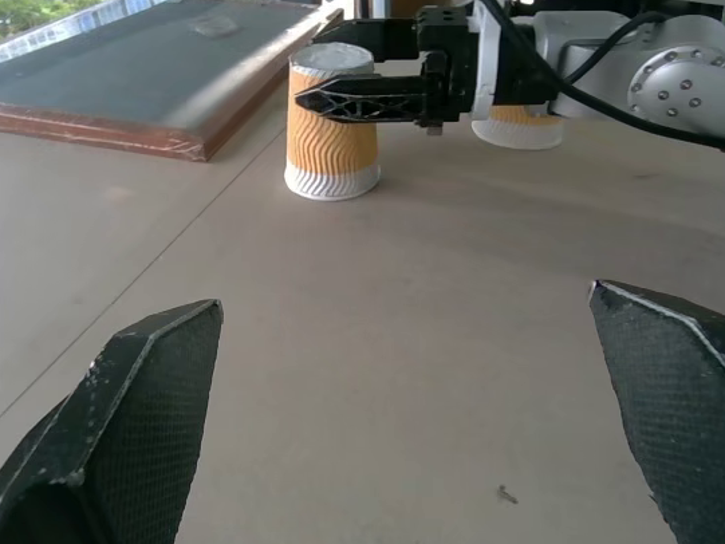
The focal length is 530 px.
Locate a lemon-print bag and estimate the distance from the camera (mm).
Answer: Not in view
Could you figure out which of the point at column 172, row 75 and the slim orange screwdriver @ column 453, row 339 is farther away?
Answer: Not found
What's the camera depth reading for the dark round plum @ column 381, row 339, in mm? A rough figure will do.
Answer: Not found
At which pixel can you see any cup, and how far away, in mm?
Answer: column 331, row 141, 347mm
